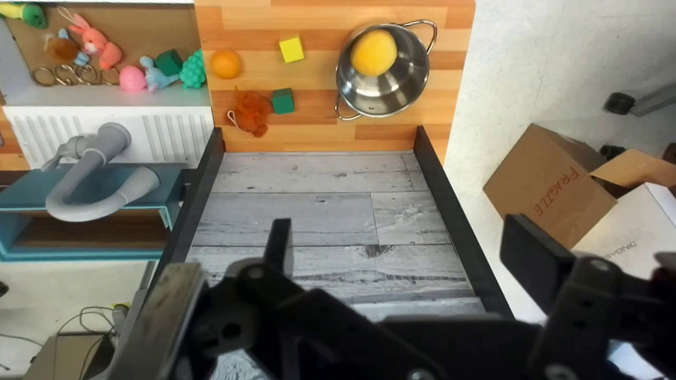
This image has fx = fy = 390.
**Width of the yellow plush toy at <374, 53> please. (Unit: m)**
0.068m.

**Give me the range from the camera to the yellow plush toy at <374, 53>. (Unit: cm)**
54.3cm.

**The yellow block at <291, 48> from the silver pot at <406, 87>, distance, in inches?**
7.1in.

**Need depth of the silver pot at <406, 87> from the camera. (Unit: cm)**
58.8cm.

